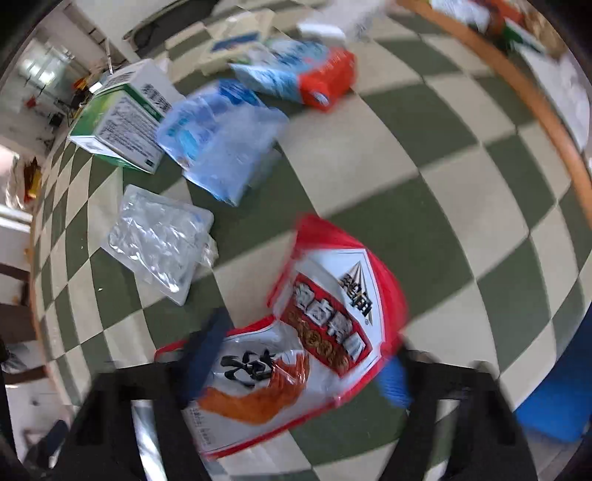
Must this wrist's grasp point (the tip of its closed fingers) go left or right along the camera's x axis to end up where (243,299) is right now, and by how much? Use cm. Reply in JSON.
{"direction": "left", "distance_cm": 3.1}

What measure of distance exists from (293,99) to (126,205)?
0.546 feet

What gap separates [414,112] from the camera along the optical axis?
132mm

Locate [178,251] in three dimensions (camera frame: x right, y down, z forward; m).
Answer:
(-0.078, 0.000, 0.142)

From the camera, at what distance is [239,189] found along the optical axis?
0.435 ft

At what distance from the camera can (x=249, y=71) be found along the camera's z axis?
0.137m

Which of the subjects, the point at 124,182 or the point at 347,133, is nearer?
the point at 347,133

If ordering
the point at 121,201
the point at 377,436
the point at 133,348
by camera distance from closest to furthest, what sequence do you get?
the point at 377,436, the point at 133,348, the point at 121,201

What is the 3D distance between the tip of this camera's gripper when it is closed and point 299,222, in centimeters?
5.3

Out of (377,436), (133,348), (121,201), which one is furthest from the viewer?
(121,201)

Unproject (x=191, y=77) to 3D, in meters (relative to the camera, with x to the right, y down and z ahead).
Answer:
(-0.114, -0.193, 0.180)

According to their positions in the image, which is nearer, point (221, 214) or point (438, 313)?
point (438, 313)

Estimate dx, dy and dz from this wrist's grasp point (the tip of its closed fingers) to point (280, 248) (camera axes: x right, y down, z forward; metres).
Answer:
(-0.009, -0.038, 0.002)

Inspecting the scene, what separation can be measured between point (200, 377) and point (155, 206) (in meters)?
0.136

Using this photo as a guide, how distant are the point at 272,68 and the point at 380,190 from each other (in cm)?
12.0

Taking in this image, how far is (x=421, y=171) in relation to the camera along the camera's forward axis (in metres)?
0.125

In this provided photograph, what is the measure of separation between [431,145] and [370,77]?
8.1 centimetres

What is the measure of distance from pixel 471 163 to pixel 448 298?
10.0 centimetres

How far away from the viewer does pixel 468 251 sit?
4.42 inches

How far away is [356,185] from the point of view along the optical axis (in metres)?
0.130

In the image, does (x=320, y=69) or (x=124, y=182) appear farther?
(x=124, y=182)

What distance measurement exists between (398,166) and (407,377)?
120 millimetres

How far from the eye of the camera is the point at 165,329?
0.135 m

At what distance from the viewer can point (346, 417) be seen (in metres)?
0.109

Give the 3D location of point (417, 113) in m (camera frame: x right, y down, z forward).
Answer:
(0.094, -0.105, 0.132)

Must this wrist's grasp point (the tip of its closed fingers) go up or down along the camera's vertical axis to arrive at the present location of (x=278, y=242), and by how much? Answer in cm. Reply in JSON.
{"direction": "up", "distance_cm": 4.1}

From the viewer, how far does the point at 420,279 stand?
11.6cm
